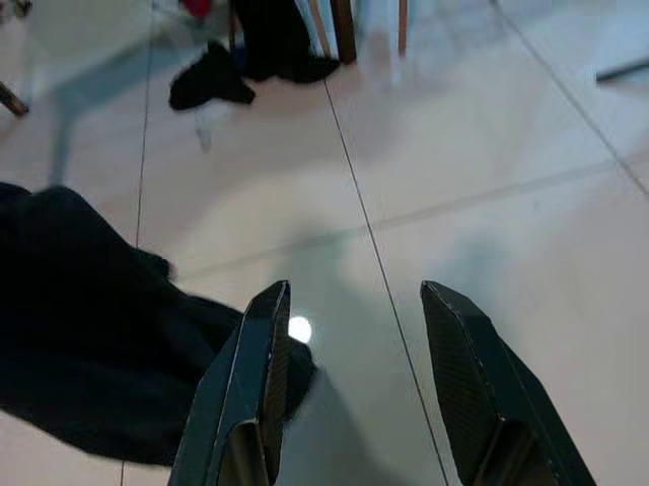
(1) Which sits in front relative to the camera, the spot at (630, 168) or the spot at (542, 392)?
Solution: The spot at (542, 392).
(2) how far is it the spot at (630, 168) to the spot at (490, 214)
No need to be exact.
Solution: 30 cm.
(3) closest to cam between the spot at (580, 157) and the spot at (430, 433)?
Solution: The spot at (430, 433).
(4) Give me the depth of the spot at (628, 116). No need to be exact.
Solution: 91 cm.
